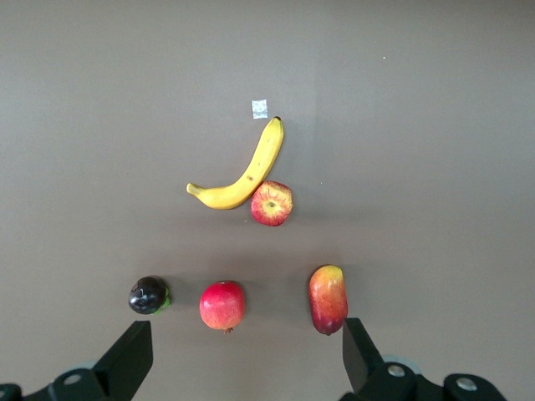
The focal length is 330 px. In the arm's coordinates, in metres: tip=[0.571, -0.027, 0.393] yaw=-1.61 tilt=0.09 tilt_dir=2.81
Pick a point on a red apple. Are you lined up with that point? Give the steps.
Red apple: at (272, 204)
Spot straight below the gripper: (269, 205)
Gap right in the image ≈ 0.004 m
Gap up in the image ≈ 0.003 m
Image right, in the arm's axes = (cos(yaw), sin(yaw)) = (cos(-1.61), sin(-1.61)) = (-0.039, -0.999)
Image up, in the arm's axes = (-sin(yaw), cos(yaw)) = (0.999, -0.039)
Move = gap right * image right + gap up * image up = 0.004 * (-0.039, -0.999) + 0.003 * (0.999, -0.039) = (0.003, -0.004) m
Goal = tip + move = (0.571, -0.027) + (0.003, -0.004) = (0.574, -0.031) m
Distance to move = sqrt(0.003^2 + (-0.004)^2) = 0.005 m
Lined up (within 0.02 m)? 0.005 < 0.02, so yes
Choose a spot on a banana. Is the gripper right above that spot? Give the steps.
Banana: at (229, 196)
Spot straight below the gripper: (269, 205)
Gap right in the image ≈ -0.064 m
Gap up in the image ≈ 0.011 m
Image right, in the arm's axes = (cos(yaw), sin(yaw)) = (cos(-1.61), sin(-1.61)) = (-0.039, -0.999)
Image up, in the arm's axes = (-sin(yaw), cos(yaw)) = (0.999, -0.039)
Move = gap right * image right + gap up * image up = -0.064 * (-0.039, -0.999) + 0.011 * (0.999, -0.039) = (0.013, 0.064) m
Goal = tip + move = (0.571, -0.027) + (0.013, 0.064) = (0.584, 0.037) m
Distance to move = sqrt(0.013^2 + 0.064^2) = 0.065 m
Lined up (within 0.02 m)? 0.065 >= 0.02, so no
